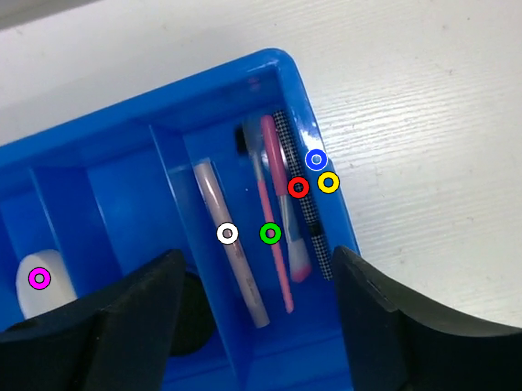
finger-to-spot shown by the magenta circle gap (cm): 19.2
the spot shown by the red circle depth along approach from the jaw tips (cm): 10.0
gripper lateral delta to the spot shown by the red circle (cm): right by 2.6
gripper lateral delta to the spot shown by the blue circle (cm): right by 3.0
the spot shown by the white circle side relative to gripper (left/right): left
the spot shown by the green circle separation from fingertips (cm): 11.8
